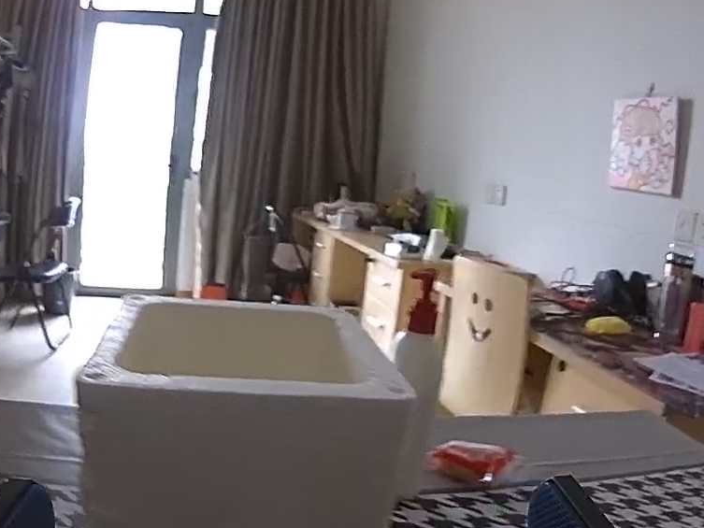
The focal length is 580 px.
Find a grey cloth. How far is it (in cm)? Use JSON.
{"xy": [297, 61], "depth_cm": 364.7}
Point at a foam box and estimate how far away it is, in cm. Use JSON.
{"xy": [240, 432], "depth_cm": 27.7}
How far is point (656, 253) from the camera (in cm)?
144.4
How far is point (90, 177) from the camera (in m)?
3.726
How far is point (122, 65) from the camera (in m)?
3.582
